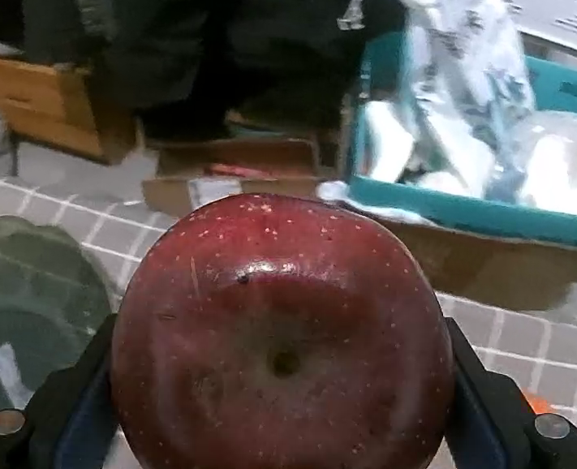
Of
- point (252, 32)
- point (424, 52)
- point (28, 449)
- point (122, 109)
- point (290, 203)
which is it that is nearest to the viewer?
point (28, 449)

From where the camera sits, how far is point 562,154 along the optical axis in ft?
1.586

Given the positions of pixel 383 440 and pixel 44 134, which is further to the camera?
pixel 44 134

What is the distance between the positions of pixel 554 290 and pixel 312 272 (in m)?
0.574

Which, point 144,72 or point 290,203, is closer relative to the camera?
point 290,203

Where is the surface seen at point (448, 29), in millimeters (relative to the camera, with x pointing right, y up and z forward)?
(154, 193, 433)

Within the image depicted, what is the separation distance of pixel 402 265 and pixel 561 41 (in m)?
0.691

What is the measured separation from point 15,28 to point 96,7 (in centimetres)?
49.2

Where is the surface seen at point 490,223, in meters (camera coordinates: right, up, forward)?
(0.205, 0.009, 0.480)

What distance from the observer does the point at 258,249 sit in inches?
3.49

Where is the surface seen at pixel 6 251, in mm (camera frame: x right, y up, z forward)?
(-238, -18, 378)

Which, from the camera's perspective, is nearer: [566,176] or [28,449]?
[28,449]

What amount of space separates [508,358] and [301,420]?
309 millimetres

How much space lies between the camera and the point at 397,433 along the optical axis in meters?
0.080

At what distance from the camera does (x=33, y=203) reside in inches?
15.84

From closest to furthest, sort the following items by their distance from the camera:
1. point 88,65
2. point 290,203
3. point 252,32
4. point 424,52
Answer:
1. point 290,203
2. point 424,52
3. point 252,32
4. point 88,65

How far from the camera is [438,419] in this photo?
0.086m

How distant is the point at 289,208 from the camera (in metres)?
0.097

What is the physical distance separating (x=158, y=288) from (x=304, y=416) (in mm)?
34

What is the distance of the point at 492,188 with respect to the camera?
512 mm

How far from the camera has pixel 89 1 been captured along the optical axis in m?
0.534

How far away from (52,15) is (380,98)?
1.459ft

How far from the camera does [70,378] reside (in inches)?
3.38
